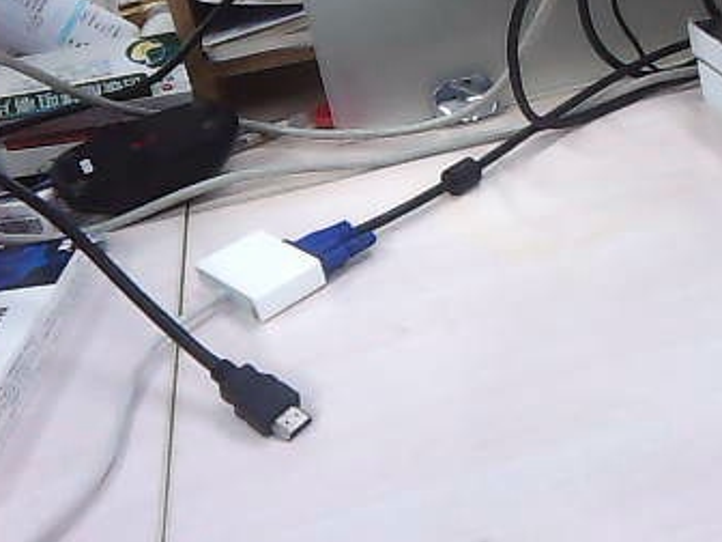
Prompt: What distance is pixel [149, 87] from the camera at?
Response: 25.4 inches

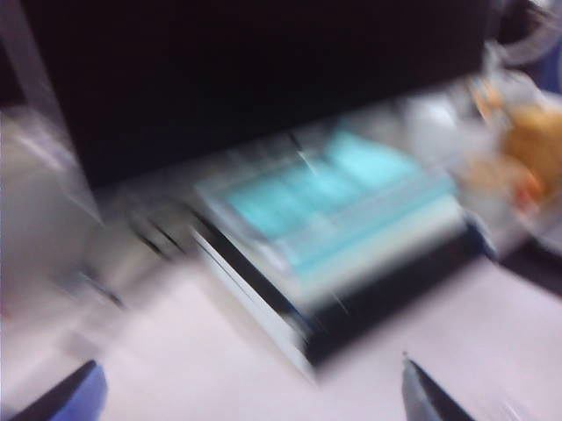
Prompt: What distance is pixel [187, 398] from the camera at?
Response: 14.5 inches

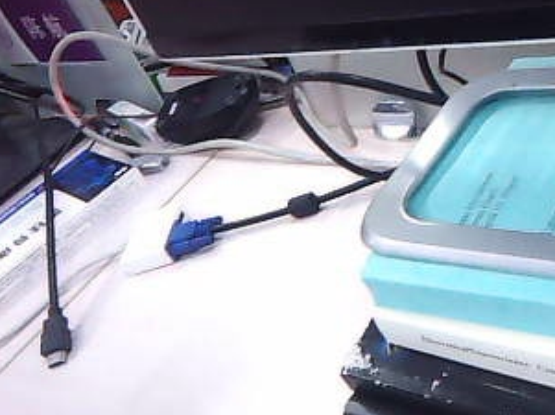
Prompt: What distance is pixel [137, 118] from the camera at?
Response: 33.6 inches

